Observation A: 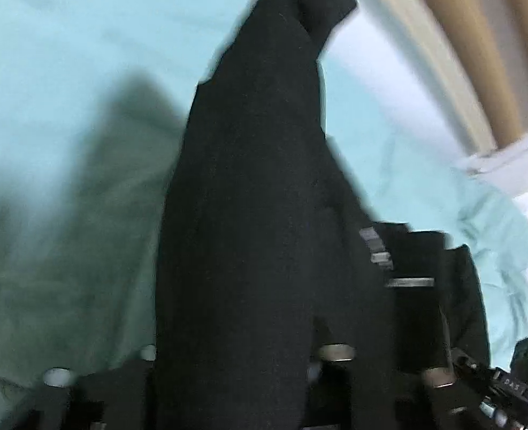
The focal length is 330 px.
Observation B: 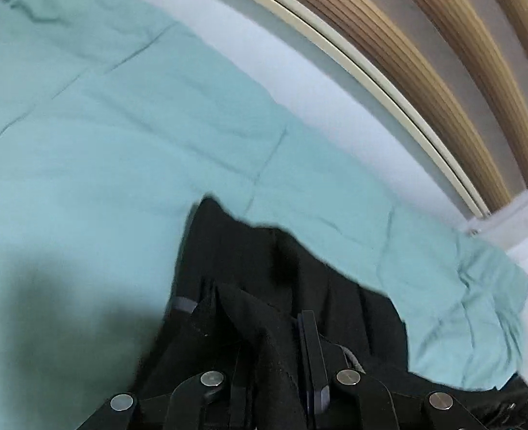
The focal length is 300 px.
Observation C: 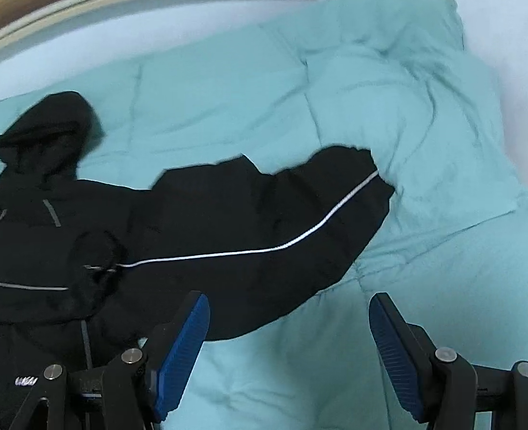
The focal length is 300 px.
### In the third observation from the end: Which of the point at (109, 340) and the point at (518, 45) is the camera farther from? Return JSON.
{"estimate": "point at (518, 45)"}

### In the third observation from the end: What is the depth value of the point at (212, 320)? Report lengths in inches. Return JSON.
{"estimate_in": 2.8}

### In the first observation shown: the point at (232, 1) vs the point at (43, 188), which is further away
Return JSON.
{"estimate": "point at (232, 1)"}

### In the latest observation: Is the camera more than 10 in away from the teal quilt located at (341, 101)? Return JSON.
{"estimate": true}

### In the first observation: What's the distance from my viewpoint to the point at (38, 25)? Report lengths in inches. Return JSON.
{"estimate_in": 7.4}

